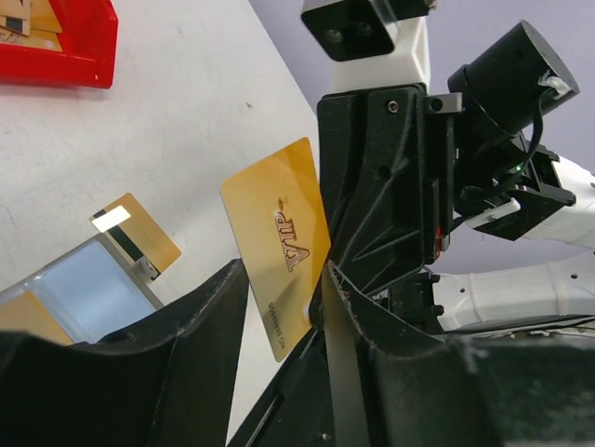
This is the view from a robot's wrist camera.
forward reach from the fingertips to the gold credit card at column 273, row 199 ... 20 millimeters
